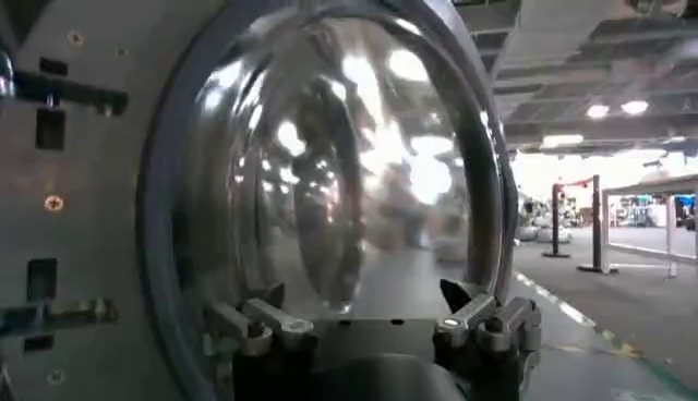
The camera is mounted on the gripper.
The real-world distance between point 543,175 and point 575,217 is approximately 0.68 m.
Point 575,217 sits 4.61 m from the camera.
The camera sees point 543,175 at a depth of 4.92 m.
